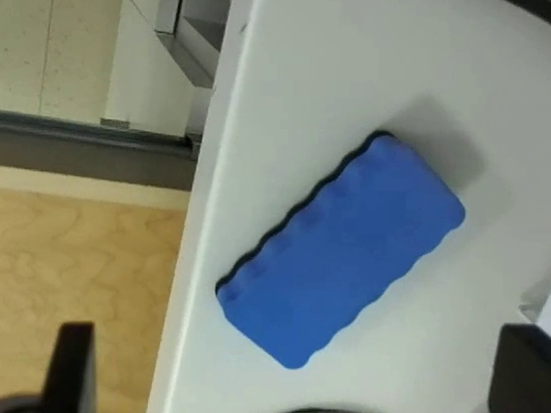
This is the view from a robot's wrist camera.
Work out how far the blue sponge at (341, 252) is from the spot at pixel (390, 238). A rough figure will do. Approx. 2 cm.
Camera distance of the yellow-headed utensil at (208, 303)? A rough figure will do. Not found.
